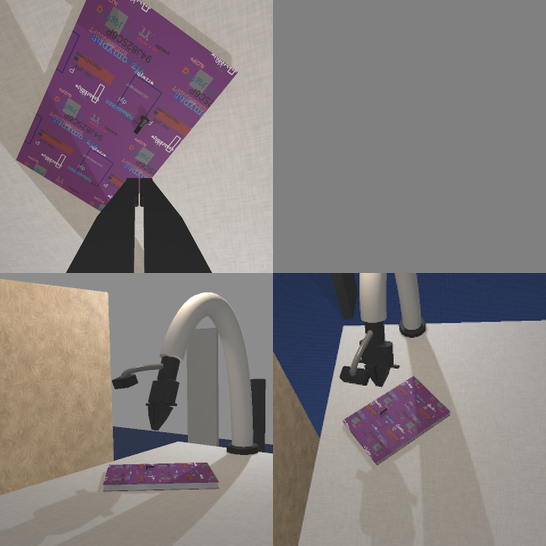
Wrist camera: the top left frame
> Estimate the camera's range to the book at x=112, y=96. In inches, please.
Looks like 7.8 in.
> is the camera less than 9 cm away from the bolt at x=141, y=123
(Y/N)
N
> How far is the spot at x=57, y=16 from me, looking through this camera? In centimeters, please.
Around 19.3 cm.
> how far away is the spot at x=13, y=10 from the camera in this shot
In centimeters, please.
I'd say 19.6 cm.
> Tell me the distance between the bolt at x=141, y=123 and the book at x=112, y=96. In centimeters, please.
It's about 4.7 cm.
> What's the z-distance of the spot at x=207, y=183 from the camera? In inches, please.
Close to 9.3 in.
